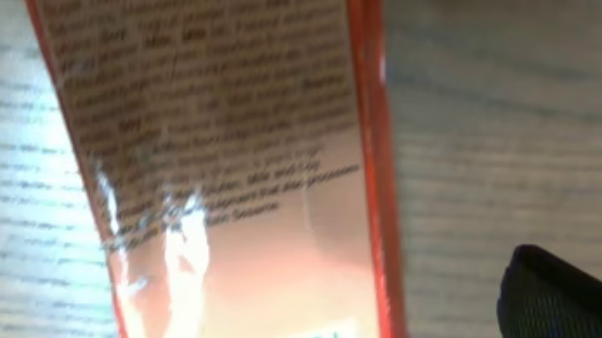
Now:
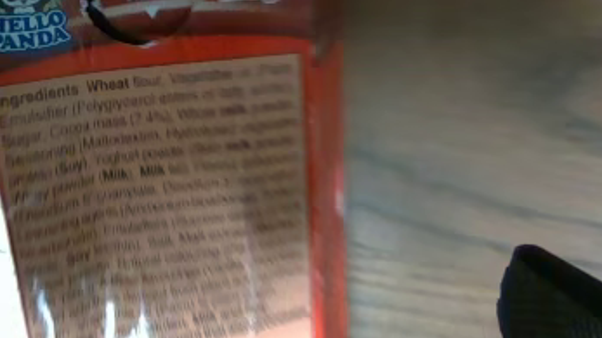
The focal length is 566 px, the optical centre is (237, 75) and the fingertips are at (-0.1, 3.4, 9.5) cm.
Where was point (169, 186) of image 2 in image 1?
[212, 50]
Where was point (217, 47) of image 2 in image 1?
out of view
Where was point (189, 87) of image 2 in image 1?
out of view
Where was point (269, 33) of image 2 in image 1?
out of view
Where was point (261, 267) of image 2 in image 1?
[310, 125]
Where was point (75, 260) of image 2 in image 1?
[127, 129]
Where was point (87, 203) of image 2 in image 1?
[133, 71]
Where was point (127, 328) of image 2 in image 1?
[184, 193]
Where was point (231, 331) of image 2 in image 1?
[286, 189]
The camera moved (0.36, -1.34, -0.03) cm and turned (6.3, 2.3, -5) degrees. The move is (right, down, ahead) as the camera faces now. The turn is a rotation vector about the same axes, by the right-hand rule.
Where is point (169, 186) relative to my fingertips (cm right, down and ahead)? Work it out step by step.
Match in image 1: (212, 50)
Lens distortion: small
With the camera's turn undone = (212, 50) rotated by (-6.3, -2.3, 5) degrees = (189, 109)
Parallax in y = 109 - 186 = -77 px
Pixels from centre = 109 - 75 = 34 px
Depth = (focal length * move down - pixels from centre * move ahead) / parallax = (566 * (-1.34) - 34 * (-0.03)) / (-77) = (-758.44 - (-1.02)) / (-77) = -757.42 / (-77) = 9.8 cm
Right of the camera = (x - centre x) * depth / focal length = (169 - 237) * 9.8 / 566 = -1.2 cm
Down from the camera = (y - centre y) * depth / focal length = (186 - 75) * 9.8 / 566 = 1.9 cm
Offset = (right, down, depth) - fingertips = (-1.2, 1.9, 9.8) - (-0.1, 3.4, 9.5) = (-1.1, -1.5, 0.3) cm
Between the fingers? maybe
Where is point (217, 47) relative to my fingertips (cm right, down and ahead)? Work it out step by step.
Match in image 1: out of view, so can't triangulate
Estimated depth ~ 9.4 cm
Right of the camera = (x - centre x) * depth / focal length = (217 - 237) * 9.4 / 566 = -0.3 cm
Down from the camera = (y - centre y) * depth / focal length = (47 - 75) * 9.4 / 566 = -0.5 cm
Offset = (right, down, depth) - fingertips = (-0.3, -0.5, 9.4) - (-0.1, 3.4, 9.5) = (-0.2, -3.9, -0.1) cm
Between the fingers? no
